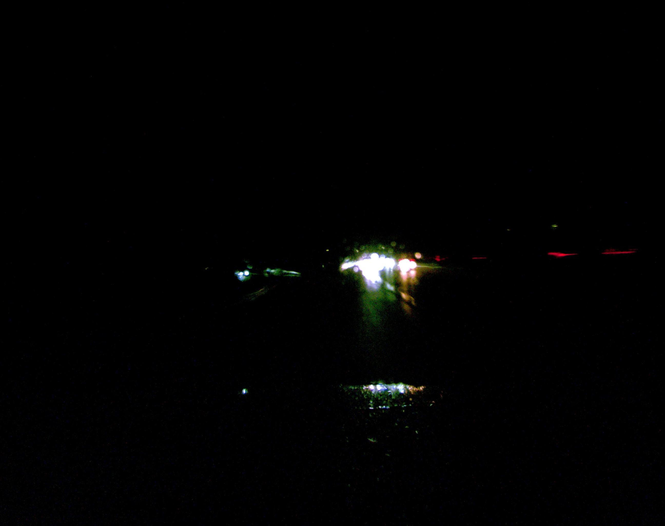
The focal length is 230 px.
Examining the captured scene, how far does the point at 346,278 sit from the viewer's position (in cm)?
2413

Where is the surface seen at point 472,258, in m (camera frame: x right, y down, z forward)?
(18.63, -0.90, 31.24)

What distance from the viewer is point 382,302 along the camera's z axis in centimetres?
927

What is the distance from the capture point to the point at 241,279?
38231 millimetres

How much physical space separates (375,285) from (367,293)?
3772mm

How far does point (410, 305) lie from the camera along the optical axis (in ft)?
27.5

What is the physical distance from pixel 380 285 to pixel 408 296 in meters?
4.33

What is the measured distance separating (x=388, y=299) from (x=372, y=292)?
7.41 ft

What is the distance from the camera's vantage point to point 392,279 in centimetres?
2015

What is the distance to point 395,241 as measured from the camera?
2948mm

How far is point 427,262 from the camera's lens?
47092 mm

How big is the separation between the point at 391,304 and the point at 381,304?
37 centimetres

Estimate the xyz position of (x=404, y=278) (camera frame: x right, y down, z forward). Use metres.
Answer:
(6.16, 1.14, 20.39)

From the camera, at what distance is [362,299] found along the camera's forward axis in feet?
34.3

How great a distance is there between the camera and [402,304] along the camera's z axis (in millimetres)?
8732

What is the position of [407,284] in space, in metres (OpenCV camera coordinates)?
(4.85, 1.26, 15.36)

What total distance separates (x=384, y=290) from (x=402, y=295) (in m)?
2.05
